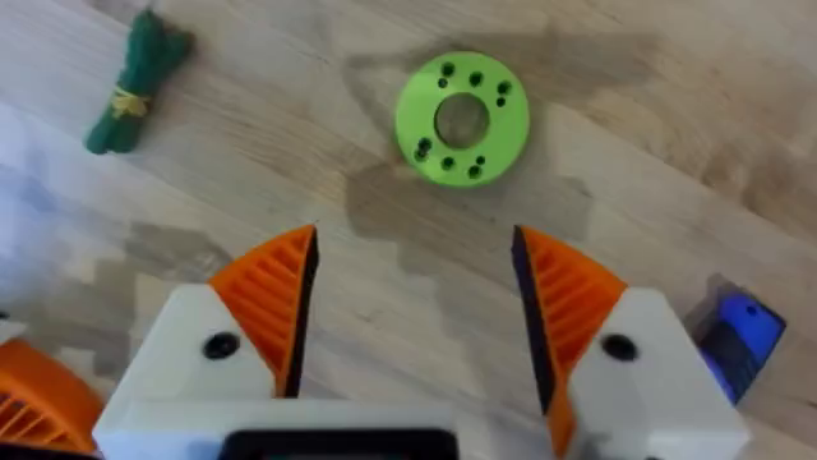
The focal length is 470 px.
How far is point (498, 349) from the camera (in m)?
0.376
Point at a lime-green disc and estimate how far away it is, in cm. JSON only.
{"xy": [461, 72], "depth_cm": 30.1}
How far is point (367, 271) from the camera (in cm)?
36.1
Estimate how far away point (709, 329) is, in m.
0.364
